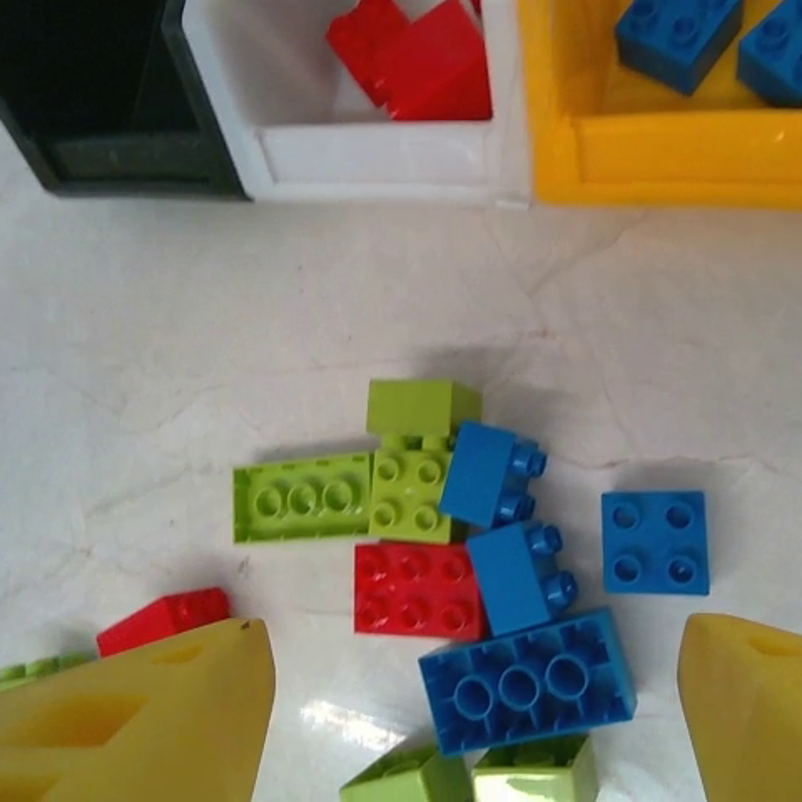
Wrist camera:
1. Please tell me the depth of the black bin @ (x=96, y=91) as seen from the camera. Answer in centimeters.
31.4 centimeters.
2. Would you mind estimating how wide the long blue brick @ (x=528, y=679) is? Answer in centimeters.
3.2 centimeters.
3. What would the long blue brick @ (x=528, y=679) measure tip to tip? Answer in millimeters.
66 millimeters.
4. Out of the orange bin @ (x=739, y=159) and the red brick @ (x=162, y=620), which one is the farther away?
The red brick.
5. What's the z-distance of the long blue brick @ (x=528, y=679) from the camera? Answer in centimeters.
21.1 centimeters.
